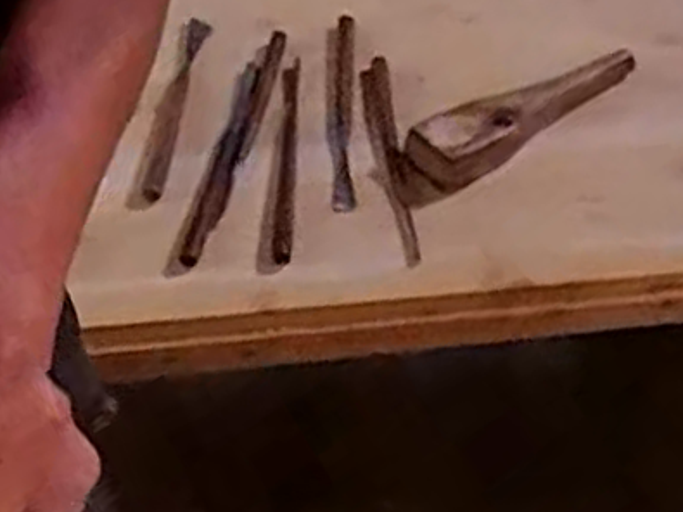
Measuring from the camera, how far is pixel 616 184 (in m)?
1.188

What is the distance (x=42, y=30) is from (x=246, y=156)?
69.2 cm

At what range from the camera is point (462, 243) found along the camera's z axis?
1.060 m

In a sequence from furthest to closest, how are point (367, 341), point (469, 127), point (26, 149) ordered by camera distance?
point (469, 127) > point (367, 341) > point (26, 149)

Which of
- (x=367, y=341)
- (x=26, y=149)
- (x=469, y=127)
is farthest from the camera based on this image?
(x=469, y=127)

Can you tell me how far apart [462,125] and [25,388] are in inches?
33.58

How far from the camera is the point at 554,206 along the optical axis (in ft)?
3.748

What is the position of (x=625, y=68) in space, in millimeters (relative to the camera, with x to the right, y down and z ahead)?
(287, -190, 1197)

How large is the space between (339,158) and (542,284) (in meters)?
0.224

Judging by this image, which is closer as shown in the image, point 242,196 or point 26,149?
point 26,149

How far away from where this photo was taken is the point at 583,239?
1.121 metres

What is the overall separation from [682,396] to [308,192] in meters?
0.979

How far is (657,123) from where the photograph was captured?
1269mm

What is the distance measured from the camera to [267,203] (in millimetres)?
1073

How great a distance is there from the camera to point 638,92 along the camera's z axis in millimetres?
1295

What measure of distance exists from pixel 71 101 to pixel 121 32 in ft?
0.134

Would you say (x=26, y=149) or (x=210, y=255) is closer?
(x=26, y=149)

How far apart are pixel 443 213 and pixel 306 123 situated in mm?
171

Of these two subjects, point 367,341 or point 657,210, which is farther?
point 657,210

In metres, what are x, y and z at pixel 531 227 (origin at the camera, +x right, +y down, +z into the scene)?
(0.180, -0.027, 1.112)

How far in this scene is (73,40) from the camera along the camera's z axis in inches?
16.85

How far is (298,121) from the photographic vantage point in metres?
1.146

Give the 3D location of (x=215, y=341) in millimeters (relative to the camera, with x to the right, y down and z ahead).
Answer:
(-109, 74, 995)
